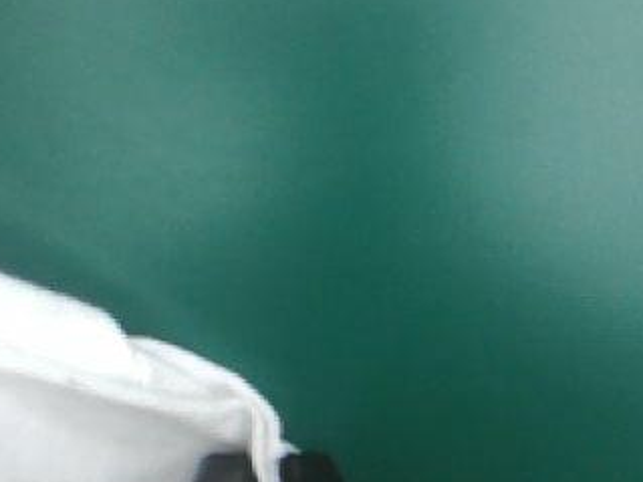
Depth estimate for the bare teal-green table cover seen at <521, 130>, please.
Close to 11.4cm.
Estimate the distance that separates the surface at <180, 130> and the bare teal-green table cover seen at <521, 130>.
Roughly 3.9cm.
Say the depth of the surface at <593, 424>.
Around 12.3cm.
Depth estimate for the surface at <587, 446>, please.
Approximately 12.4cm.
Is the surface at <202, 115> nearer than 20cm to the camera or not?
yes
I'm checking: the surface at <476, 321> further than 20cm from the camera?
no
